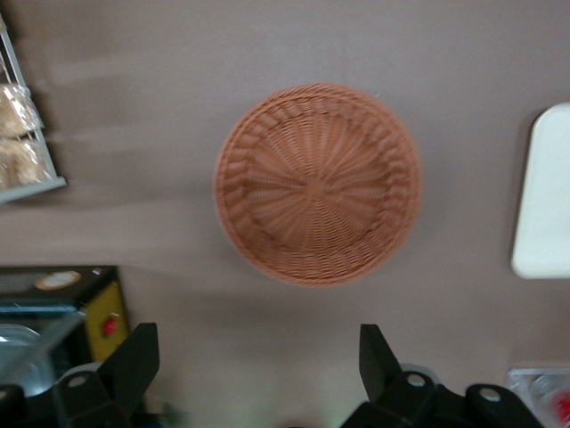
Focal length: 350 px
Prompt: How much distance separates the camera from the empty basket at pixel (317, 183), in cm? Answer in a sentence. If it isn't there, say missing.
Response: The z-distance from the camera to the empty basket at pixel (317, 183) is 52.7 centimetres.

Prompt: How far away from the viewer does the spot at pixel (378, 265) sit, in cm? Answer in a sentence.
Response: From the viewpoint of this photo, the spot at pixel (378, 265) is 51.4 centimetres away.

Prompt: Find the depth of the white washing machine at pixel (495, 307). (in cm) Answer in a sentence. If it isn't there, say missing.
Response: missing

